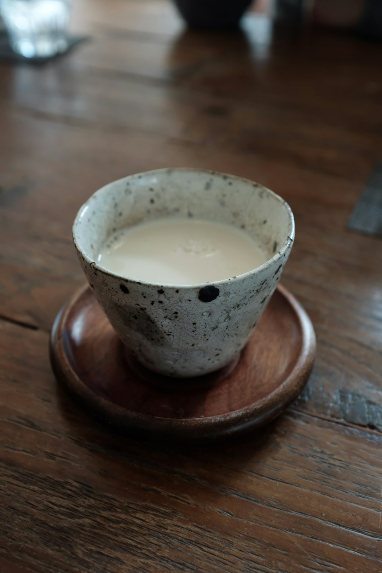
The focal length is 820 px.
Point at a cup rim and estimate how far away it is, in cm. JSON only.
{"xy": [187, 286], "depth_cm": 32.4}
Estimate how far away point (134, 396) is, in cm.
37.1
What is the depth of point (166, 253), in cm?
39.5
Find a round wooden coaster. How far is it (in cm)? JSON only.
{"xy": [183, 397], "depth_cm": 37.1}
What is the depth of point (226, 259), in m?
0.392
